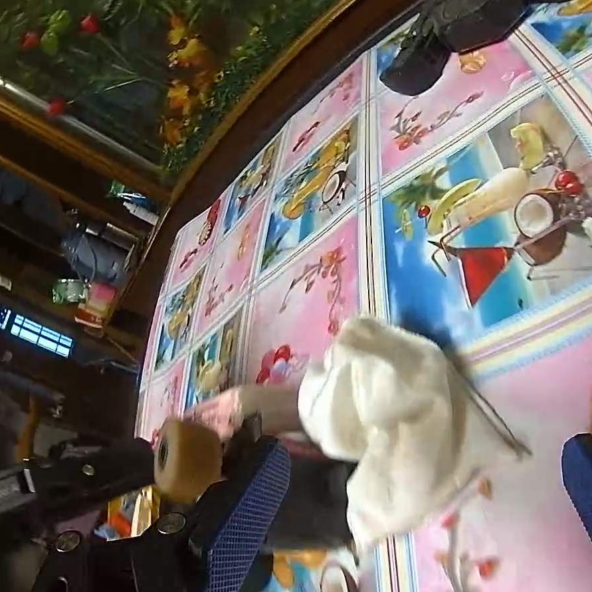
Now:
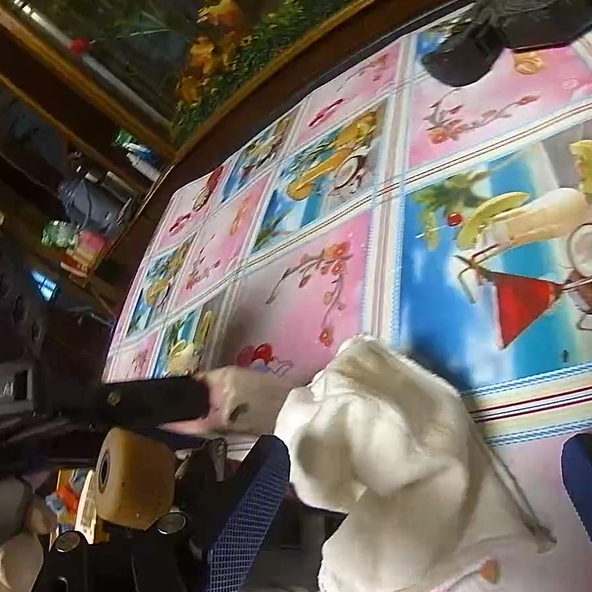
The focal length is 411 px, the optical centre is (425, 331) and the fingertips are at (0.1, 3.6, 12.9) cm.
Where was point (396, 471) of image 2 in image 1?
[395, 411]
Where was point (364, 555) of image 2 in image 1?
[380, 488]
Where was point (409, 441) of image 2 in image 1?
[402, 386]
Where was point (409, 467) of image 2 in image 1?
[405, 406]
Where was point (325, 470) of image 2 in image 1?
[341, 425]
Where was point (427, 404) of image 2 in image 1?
[414, 357]
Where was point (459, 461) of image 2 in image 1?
[445, 398]
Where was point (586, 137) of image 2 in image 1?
[523, 120]
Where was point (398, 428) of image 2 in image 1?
[392, 377]
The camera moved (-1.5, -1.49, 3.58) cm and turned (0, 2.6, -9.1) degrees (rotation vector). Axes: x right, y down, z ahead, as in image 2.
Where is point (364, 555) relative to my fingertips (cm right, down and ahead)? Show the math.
Match in image 1: (380, 488)
Lens distortion: too large to triangulate
Depth: about 11.8 cm
Right of the camera: about -2.0 cm
Down from the camera: about 7.3 cm
From the fingertips = (right, down, depth) - fingertips = (-2.0, 7.3, 11.8) - (0.1, 3.6, 12.9) = (-2.1, 3.7, -1.1) cm
Is that point where the fingertips would close? no
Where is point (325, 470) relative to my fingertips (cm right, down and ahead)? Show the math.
Match in image 1: (341, 425)
Lens distortion: too large to triangulate
Depth: about 12.0 cm
Right of the camera: about -3.1 cm
Down from the camera: about 4.3 cm
From the fingertips = (right, down, depth) - fingertips = (-3.1, 4.3, 12.0) - (0.1, 3.6, 12.9) = (-3.2, 0.7, -0.9) cm
Is that point where the fingertips would close? maybe
